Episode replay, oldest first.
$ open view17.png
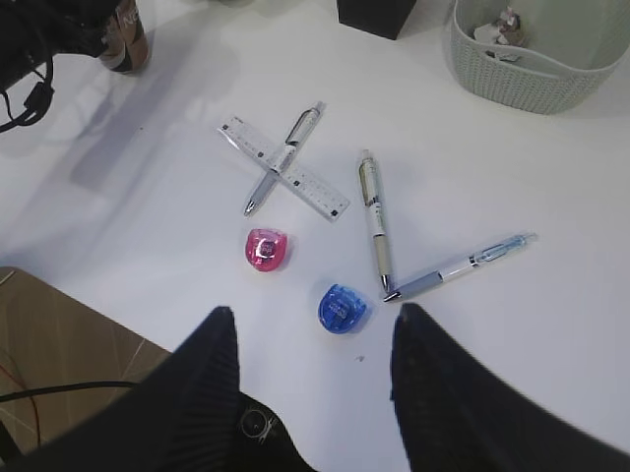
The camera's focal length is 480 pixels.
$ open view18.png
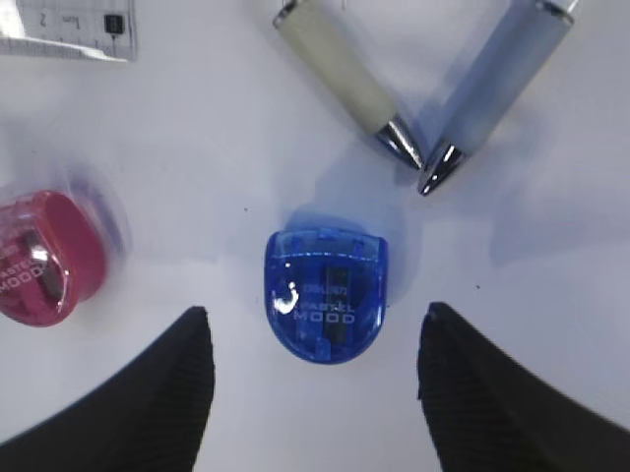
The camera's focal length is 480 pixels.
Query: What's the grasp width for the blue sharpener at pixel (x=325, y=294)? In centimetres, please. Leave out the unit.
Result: 3.6
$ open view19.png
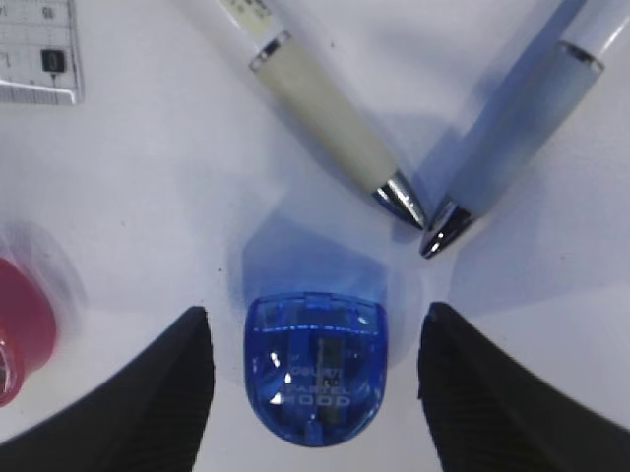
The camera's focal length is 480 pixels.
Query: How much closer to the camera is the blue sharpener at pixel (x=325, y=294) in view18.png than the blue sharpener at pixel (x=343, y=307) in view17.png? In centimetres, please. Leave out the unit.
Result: 29.1
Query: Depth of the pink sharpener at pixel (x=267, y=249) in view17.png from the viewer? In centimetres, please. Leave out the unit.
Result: 46.0
